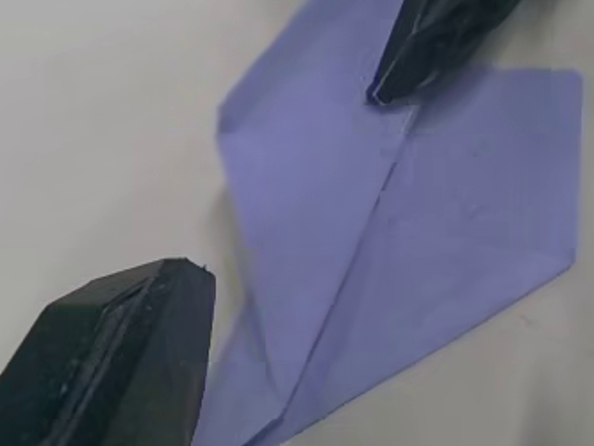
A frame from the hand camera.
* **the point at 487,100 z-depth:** 19.2 centimetres.
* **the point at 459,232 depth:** 16.9 centimetres.
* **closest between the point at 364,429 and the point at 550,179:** The point at 364,429.
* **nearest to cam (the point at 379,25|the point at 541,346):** The point at 541,346.
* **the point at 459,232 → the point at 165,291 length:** 10.3 centimetres.
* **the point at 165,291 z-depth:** 8.2 centimetres.
